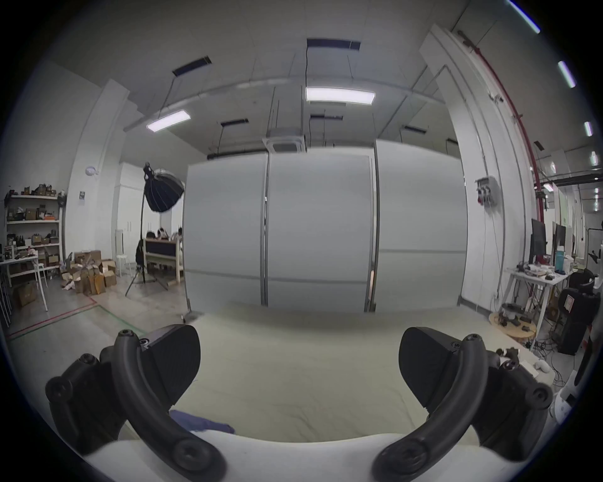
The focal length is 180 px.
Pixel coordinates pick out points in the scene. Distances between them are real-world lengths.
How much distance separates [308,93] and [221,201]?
8.229 ft

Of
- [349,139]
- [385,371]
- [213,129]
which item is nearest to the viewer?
[385,371]

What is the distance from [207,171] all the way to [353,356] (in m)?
2.03

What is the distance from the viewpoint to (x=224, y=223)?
164.8cm

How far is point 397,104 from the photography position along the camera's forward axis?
4421mm

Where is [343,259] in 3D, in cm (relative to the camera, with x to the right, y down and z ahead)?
(37.4, 15.8, 157.3)

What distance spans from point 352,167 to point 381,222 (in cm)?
58.3

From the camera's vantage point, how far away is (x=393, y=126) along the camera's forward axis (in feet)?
17.47

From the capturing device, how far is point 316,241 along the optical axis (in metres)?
1.59

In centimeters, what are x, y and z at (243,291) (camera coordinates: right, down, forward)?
(-57.3, 48.8, 165.7)

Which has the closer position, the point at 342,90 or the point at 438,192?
the point at 438,192

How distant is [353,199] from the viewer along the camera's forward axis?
1545mm

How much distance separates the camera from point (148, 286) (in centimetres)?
244.5

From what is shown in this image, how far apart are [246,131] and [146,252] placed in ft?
21.05

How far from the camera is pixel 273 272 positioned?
1.63m

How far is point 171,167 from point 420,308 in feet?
30.10

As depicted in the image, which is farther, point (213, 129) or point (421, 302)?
point (213, 129)

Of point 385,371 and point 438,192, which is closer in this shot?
point 385,371

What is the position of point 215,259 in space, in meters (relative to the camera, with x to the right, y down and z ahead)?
(-0.876, 0.181, 1.671)

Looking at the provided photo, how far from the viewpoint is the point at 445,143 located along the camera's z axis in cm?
584.9

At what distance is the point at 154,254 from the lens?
3007mm

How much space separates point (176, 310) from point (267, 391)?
206.2cm

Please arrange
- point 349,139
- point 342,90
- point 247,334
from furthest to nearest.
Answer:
point 349,139, point 342,90, point 247,334
